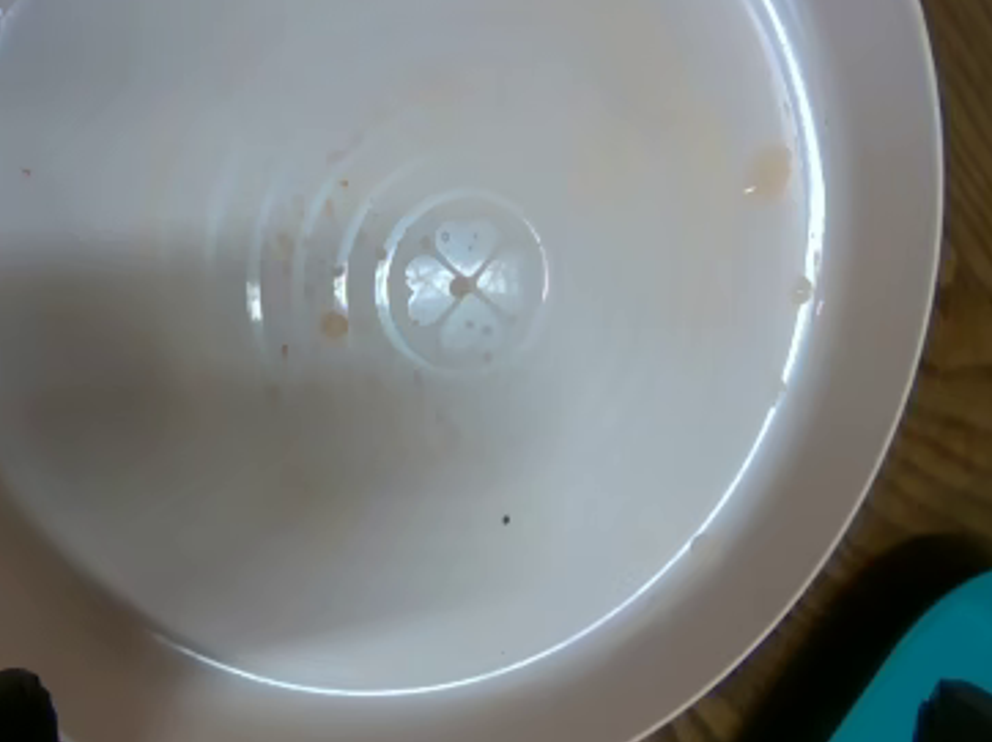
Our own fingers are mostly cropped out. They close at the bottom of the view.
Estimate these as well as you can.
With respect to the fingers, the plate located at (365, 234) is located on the left.
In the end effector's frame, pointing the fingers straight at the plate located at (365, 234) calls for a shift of 2 cm left and 3 cm up.
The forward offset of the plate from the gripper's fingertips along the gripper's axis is 8 cm.
